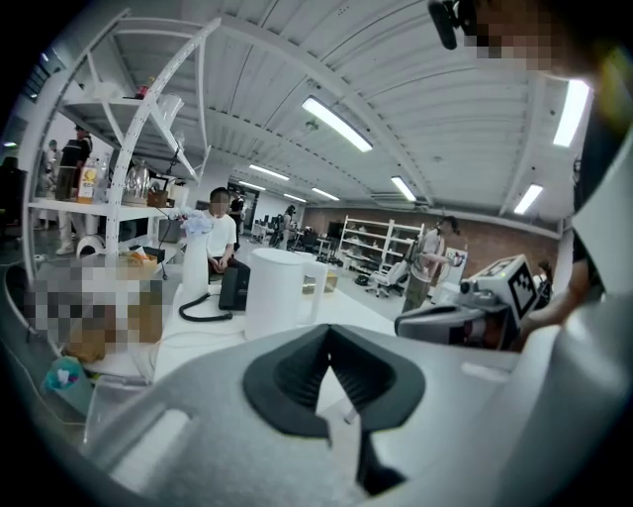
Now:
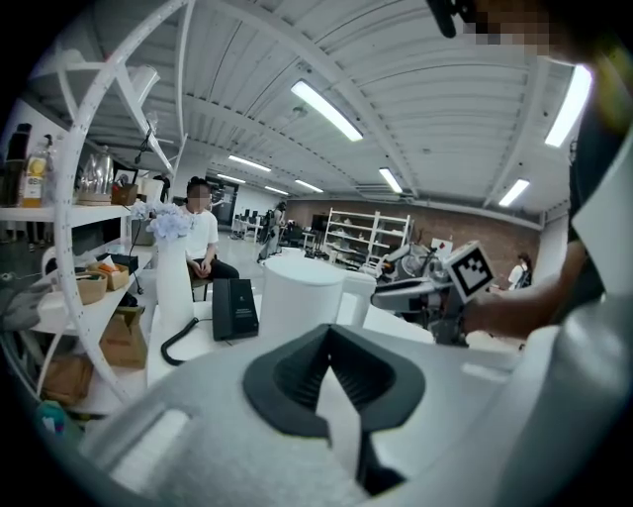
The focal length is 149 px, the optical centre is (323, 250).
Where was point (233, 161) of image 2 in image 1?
[254, 170]
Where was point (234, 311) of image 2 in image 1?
[237, 290]
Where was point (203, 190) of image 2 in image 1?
[223, 196]
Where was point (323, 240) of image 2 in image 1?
[338, 247]
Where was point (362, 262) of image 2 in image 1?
[374, 270]
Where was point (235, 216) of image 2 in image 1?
[255, 221]
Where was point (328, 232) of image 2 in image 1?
[343, 239]
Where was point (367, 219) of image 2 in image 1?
[381, 227]
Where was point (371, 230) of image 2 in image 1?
[385, 238]
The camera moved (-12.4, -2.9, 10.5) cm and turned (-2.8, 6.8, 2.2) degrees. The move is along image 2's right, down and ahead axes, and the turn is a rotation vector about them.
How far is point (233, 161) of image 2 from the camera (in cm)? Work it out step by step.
Same point in image 1: (254, 170)
Lens distortion: too large to triangulate
Depth: about 406.0 cm
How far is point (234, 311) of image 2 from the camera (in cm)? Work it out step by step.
Same point in image 1: (237, 290)
Lens distortion: too large to triangulate
Depth: about 35.3 cm
